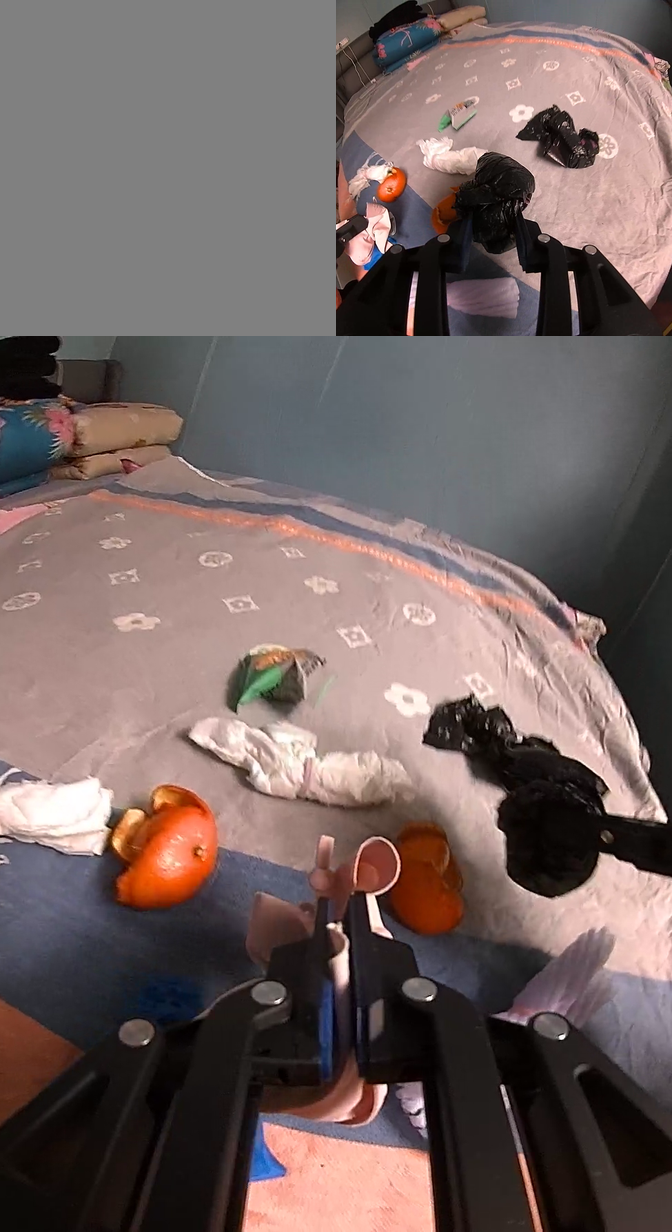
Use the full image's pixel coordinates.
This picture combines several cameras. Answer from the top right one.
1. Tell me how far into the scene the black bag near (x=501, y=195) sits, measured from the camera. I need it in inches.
Approximately 4.3 in.
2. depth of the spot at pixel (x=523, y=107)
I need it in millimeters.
Approximately 287 mm.
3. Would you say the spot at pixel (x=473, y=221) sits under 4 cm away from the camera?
No.
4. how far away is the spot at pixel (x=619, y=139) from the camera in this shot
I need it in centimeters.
Approximately 20.8 cm.
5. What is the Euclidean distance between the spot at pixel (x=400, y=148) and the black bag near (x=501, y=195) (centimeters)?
Approximately 31.1 cm.
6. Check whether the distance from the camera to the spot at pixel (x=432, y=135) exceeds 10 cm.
Yes.
